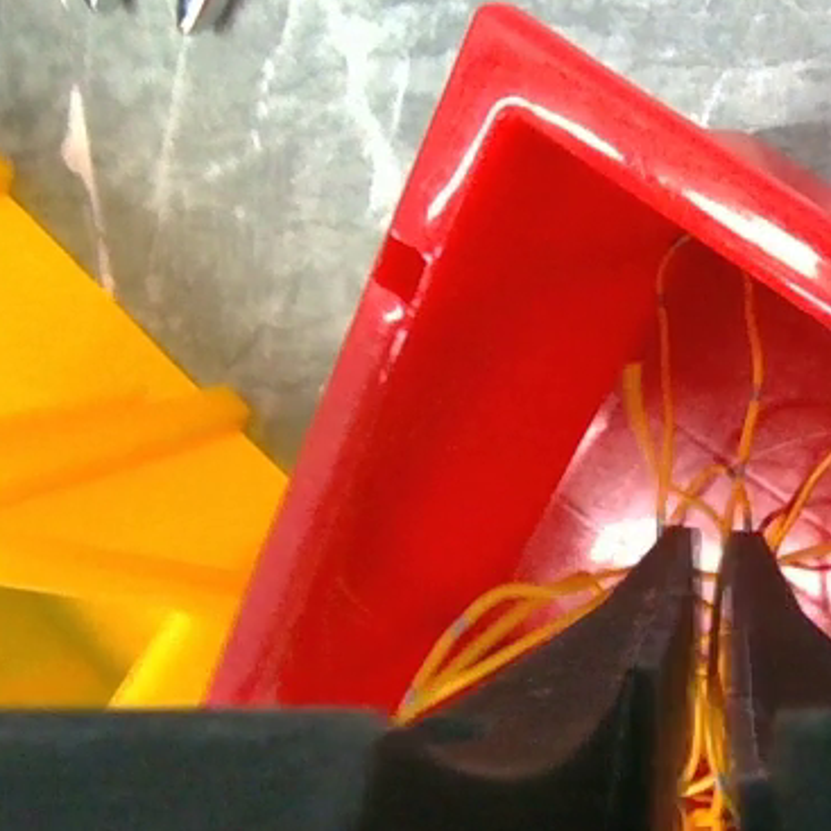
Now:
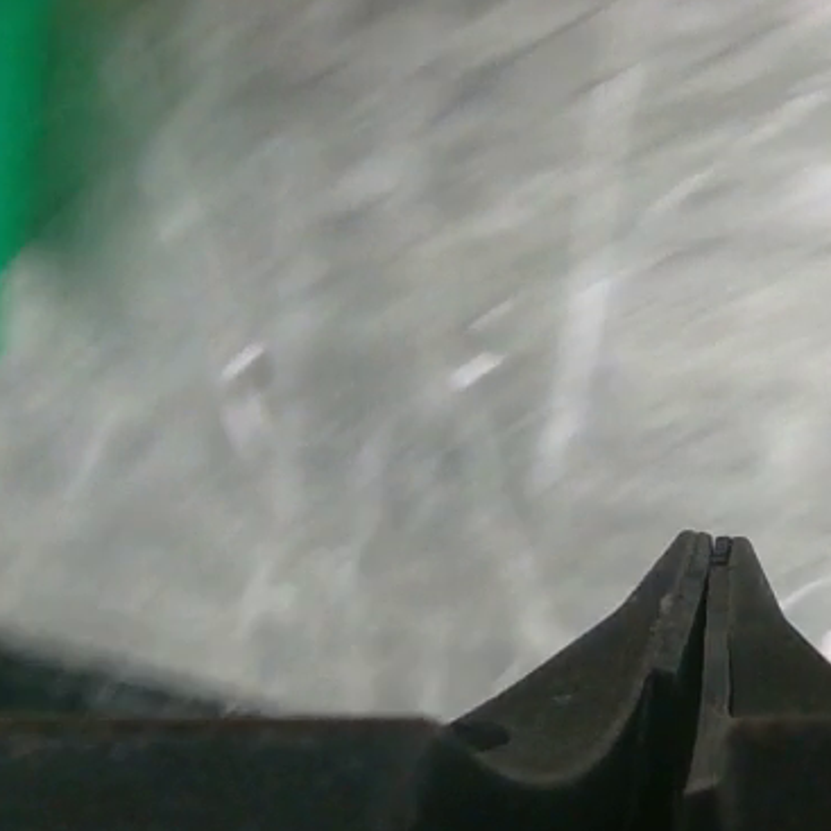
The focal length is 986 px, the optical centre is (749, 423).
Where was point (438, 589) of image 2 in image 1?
out of view
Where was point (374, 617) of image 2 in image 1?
out of view
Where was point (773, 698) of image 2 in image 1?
on the gripper
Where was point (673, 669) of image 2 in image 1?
on the gripper
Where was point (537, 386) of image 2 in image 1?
out of view
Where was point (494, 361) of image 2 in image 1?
out of view
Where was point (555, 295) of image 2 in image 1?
out of view
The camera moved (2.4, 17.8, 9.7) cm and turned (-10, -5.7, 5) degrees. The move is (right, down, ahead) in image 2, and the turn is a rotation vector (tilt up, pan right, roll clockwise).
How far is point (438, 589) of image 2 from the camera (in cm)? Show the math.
Same point in image 1: out of view, so can't triangulate
Depth by eye ≈ 27.4 cm
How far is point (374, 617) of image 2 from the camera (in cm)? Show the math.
Same point in image 1: out of view, so can't triangulate
Depth by eye ≈ 29.2 cm
